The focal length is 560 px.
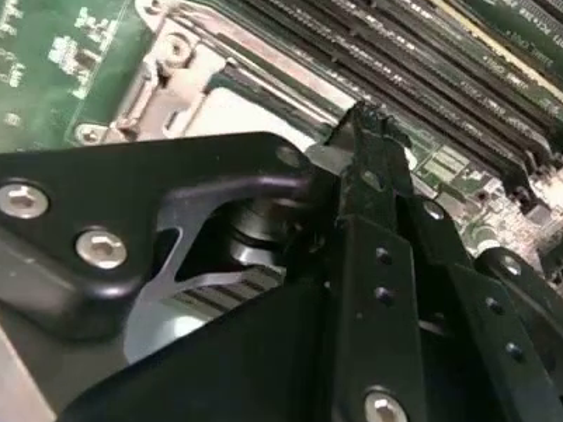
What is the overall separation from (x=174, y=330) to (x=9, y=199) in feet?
0.597

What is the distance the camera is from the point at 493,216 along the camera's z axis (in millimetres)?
196

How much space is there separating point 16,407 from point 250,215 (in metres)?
0.050

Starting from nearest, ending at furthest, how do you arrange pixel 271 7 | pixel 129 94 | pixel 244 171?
pixel 244 171 < pixel 271 7 < pixel 129 94

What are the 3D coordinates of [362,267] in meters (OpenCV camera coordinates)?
(0.013, 0.009, 0.086)

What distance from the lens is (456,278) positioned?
9.6 cm

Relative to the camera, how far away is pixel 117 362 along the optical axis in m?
0.072

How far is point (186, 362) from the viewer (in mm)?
68

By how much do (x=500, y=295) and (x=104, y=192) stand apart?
67 millimetres

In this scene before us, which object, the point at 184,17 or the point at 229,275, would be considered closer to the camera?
the point at 229,275

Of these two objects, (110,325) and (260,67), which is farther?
(260,67)

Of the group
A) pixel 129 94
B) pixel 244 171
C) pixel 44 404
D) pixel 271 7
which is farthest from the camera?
pixel 129 94

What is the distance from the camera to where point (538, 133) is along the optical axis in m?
0.170

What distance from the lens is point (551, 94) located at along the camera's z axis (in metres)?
0.161

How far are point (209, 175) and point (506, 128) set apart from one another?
0.113 m

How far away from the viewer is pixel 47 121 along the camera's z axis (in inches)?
7.84

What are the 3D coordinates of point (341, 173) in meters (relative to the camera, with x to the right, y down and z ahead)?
(0.013, -0.008, 0.122)

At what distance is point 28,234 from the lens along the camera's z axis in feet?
0.228

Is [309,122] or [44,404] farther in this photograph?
[309,122]

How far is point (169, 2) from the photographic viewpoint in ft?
0.538

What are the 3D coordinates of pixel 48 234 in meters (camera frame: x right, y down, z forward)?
(-0.028, 0.003, 0.071)

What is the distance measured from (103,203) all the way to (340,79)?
109mm

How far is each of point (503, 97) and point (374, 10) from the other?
0.159 feet
